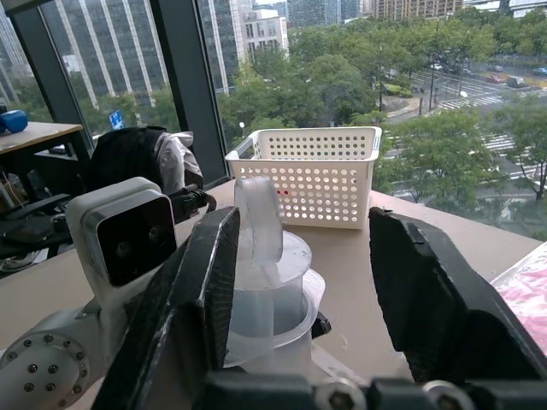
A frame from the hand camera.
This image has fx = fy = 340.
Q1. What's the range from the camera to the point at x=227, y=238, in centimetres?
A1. About 8.6cm

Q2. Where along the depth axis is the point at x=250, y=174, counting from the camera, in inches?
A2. About 22.1in

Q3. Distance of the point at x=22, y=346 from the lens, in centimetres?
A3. About 19.8cm

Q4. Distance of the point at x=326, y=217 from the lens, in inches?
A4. About 21.8in

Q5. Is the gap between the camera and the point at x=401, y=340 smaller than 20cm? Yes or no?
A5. Yes

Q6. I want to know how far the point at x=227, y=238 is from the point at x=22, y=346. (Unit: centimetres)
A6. About 18.9cm

